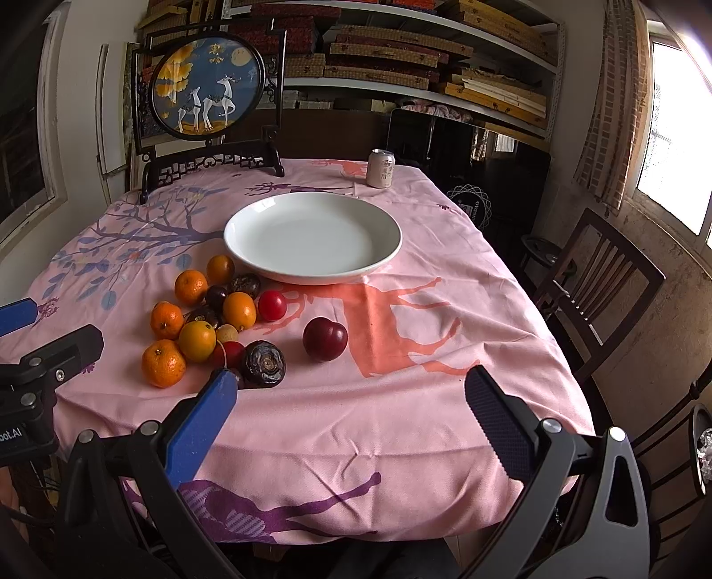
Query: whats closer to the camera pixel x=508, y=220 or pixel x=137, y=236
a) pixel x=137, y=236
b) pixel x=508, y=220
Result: a
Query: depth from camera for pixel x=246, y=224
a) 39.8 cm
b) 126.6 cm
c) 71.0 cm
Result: a
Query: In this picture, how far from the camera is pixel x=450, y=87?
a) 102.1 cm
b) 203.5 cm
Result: a
